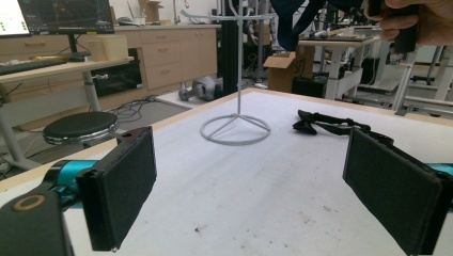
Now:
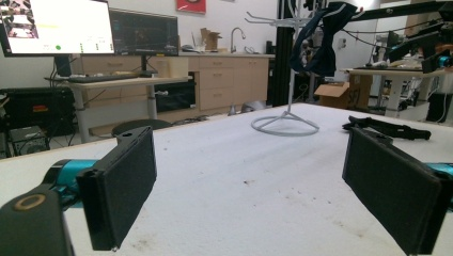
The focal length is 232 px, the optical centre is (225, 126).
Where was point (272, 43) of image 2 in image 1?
[217, 10]
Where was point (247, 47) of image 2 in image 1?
[192, 17]
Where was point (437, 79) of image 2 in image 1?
[368, 45]
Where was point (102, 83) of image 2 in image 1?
[21, 75]
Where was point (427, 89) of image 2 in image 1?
[361, 55]
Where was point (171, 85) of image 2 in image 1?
[111, 65]
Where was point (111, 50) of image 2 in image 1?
[25, 30]
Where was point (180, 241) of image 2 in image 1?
out of view
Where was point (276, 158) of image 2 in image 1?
[229, 183]
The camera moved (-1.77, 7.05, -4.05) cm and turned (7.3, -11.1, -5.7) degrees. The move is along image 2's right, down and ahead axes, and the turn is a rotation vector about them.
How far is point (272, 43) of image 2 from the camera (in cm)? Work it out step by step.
Same point in image 1: (217, 10)
Lens distortion: small
Corrected for the turn = (217, 10) rotated by (-7.3, 11.1, 5.7) degrees = (271, 45)
Disparity in y = 45 - 43 = 2 px, too small to triangulate
Depth by eye ~ 365.5 cm
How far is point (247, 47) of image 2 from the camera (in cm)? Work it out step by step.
Same point in image 1: (192, 17)
Lens distortion: small
Corrected for the turn = (192, 17) rotated by (-7.3, 11.1, 5.7) degrees = (247, 51)
Disparity in y = 51 - 47 = 4 px, too small to triangulate
Depth by eye ~ 355.9 cm
